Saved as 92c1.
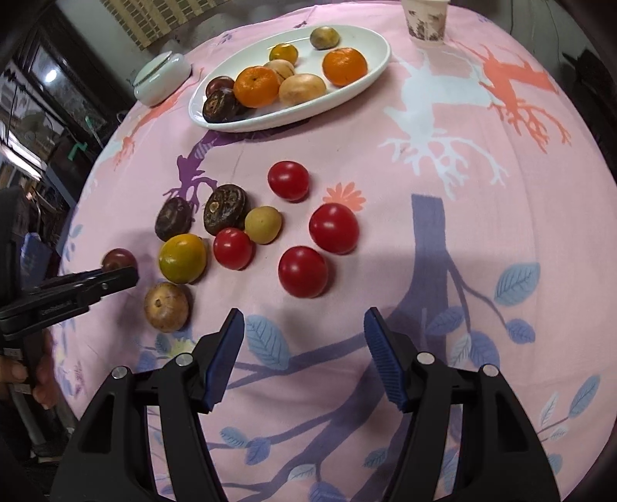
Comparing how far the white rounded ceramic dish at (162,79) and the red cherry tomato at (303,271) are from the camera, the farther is the white rounded ceramic dish.
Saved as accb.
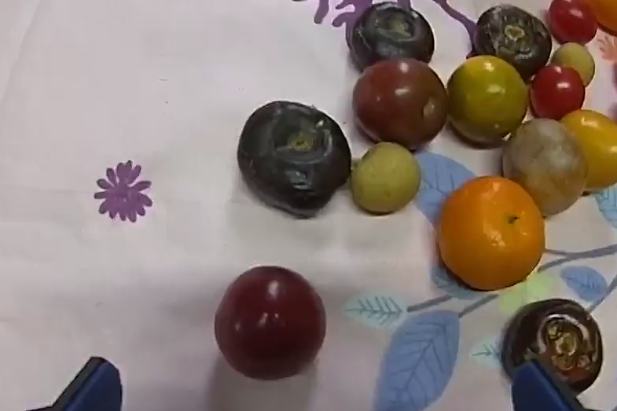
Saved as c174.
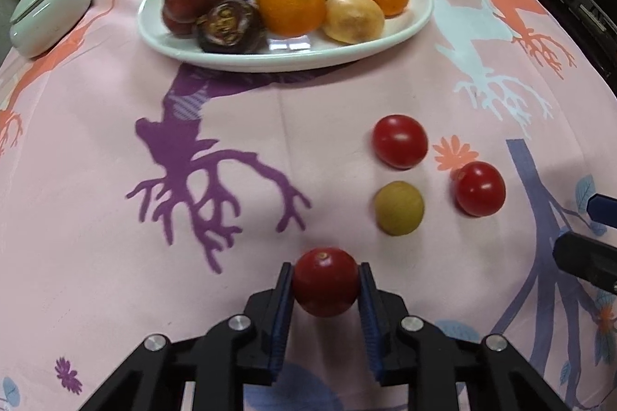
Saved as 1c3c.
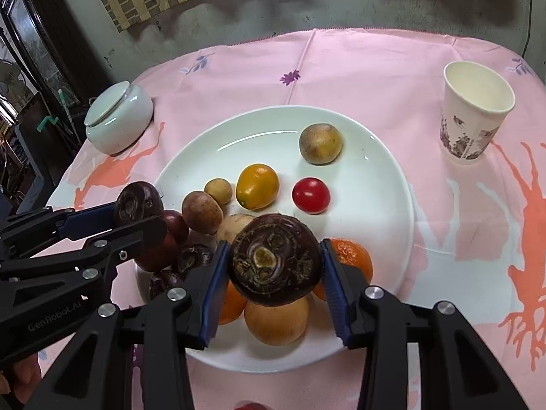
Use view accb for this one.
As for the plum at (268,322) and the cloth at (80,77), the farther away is the cloth.
